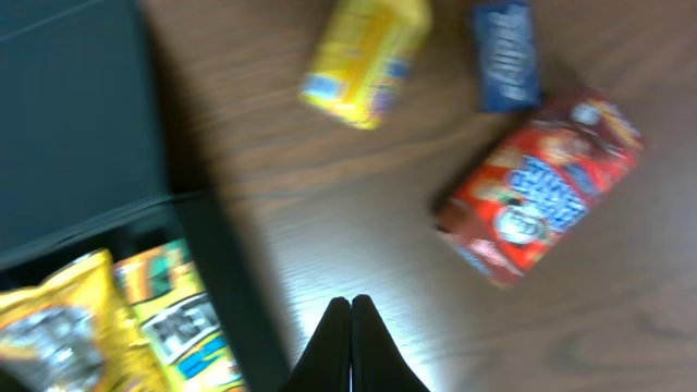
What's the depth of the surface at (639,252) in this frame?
29.4 centimeters
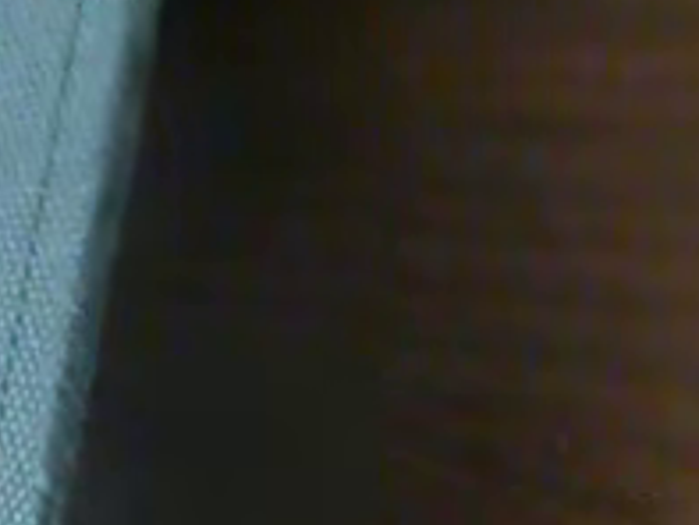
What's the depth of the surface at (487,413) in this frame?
13.7 centimeters
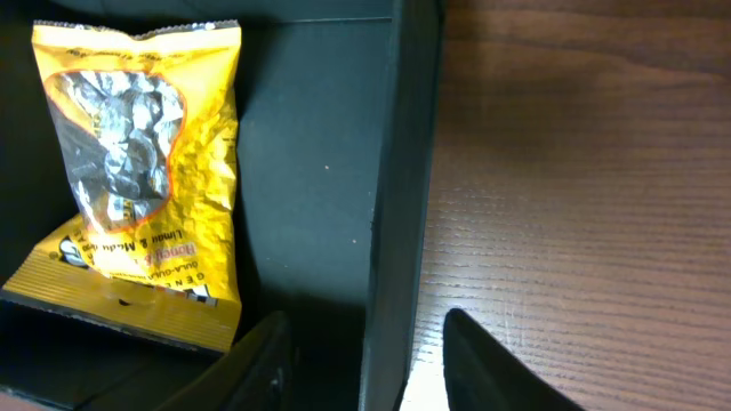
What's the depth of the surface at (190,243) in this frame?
17.9 centimeters
